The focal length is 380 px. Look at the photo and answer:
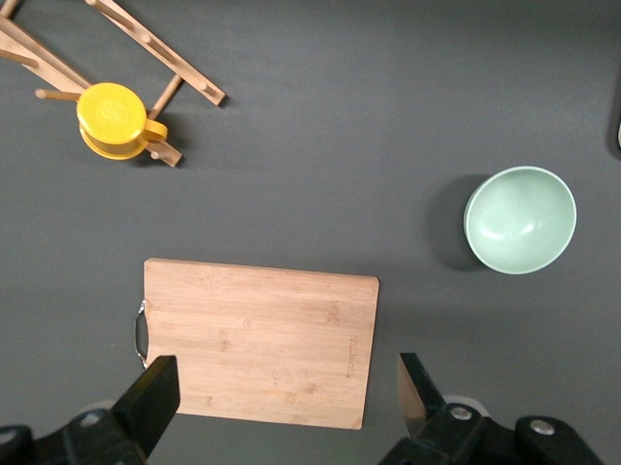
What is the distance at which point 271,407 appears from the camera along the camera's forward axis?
22.24 inches

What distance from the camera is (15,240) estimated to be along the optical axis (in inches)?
21.21

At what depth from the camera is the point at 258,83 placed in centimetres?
49.2

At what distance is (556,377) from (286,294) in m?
0.421

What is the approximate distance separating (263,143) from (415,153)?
20.5 centimetres

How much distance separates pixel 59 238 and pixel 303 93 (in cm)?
40.3

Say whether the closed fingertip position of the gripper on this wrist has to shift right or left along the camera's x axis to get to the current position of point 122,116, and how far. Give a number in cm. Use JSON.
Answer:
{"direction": "left", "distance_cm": 19.7}

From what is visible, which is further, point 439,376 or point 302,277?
point 439,376

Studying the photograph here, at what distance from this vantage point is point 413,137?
0.499 metres

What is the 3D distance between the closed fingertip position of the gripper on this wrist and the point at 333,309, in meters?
0.371

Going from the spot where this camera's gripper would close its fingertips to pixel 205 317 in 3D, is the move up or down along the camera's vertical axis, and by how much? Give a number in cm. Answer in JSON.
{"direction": "down", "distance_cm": 5.4}

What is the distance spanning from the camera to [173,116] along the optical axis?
0.502m

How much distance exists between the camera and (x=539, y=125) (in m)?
0.492

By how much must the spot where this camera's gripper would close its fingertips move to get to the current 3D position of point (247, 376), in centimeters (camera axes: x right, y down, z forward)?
(-8.7, 14.5, 39.2)

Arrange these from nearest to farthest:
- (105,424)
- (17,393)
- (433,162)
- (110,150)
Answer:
(105,424) → (110,150) → (433,162) → (17,393)

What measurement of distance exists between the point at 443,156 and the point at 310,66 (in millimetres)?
213

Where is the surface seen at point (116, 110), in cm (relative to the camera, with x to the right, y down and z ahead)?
(-21.3, -13.6, 40.4)

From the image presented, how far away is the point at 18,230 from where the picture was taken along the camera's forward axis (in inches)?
21.09

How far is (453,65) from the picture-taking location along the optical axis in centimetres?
48.1

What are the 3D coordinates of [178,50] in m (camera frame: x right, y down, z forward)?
(-0.176, -0.242, 0.486)

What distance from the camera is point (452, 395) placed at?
1.854 ft

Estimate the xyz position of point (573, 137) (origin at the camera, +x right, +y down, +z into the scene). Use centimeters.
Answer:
(34.5, -13.2, 49.3)

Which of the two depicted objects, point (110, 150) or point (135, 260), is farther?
point (135, 260)

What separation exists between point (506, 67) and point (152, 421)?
54.3 cm

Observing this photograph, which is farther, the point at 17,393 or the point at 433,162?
the point at 17,393

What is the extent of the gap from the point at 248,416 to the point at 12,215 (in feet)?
1.481

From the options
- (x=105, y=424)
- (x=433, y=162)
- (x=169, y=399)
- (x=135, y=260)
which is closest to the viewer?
(x=105, y=424)
